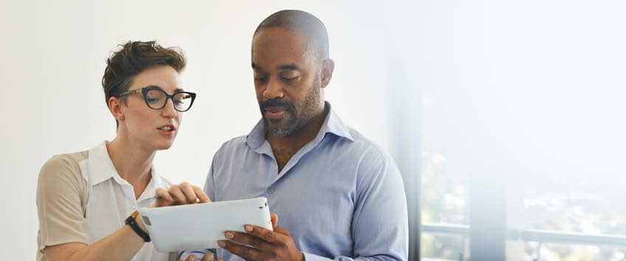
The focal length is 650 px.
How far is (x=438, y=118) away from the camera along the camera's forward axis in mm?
4652

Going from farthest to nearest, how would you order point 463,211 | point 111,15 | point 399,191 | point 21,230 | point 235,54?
1. point 463,211
2. point 235,54
3. point 111,15
4. point 21,230
5. point 399,191

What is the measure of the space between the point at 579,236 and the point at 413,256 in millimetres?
1214

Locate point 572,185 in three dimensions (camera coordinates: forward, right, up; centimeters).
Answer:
(396, 159, -34)

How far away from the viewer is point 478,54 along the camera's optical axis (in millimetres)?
4328

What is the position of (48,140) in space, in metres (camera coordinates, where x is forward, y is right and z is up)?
(1.96, -0.80, -0.03)

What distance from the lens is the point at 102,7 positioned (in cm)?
218

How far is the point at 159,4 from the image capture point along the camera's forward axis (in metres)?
2.47

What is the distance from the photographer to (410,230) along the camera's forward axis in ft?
15.9

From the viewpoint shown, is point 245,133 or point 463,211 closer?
point 245,133

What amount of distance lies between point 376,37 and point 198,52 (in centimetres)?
221

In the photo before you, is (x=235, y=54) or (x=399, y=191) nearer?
(x=399, y=191)

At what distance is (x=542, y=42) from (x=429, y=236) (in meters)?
1.62

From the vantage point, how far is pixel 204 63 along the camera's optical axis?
2746mm

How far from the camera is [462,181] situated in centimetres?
449

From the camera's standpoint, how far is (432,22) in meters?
4.54

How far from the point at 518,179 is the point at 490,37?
3.10 ft

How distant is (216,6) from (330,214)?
5.42 feet

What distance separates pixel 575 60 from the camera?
3.92 meters

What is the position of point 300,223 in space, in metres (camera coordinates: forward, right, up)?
(1.44, -0.03, -0.21)

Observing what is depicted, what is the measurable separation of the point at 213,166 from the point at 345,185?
39 centimetres

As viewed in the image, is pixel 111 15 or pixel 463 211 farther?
pixel 463 211

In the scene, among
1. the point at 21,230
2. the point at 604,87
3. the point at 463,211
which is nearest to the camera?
the point at 21,230
